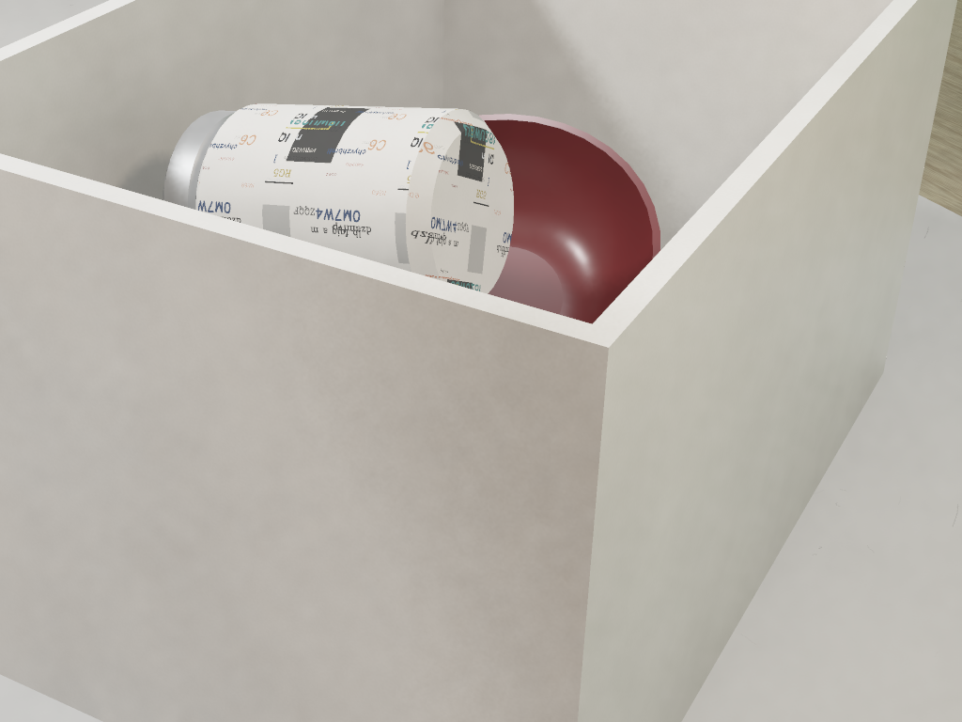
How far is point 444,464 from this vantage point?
416mm

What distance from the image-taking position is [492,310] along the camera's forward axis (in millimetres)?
385

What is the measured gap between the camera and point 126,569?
0.51m

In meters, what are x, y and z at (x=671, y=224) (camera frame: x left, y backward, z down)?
(-0.097, -0.784, -0.070)

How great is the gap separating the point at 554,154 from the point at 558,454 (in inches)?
10.10

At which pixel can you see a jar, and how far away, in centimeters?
[357,183], 51.2 centimeters

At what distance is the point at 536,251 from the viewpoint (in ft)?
2.08

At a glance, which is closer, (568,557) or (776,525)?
(568,557)

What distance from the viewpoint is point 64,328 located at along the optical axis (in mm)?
466

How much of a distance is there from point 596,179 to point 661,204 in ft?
0.55

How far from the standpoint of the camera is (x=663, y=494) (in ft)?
1.49

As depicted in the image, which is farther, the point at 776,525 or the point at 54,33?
the point at 776,525

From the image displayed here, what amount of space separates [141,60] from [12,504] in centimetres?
17.6

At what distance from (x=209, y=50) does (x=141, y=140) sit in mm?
51

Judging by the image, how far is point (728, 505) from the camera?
53.9 centimetres

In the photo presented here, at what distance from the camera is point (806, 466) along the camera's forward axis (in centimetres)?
65.4

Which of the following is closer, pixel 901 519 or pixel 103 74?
pixel 103 74

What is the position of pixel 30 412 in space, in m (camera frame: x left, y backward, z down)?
(0.145, -0.494, 0.016)
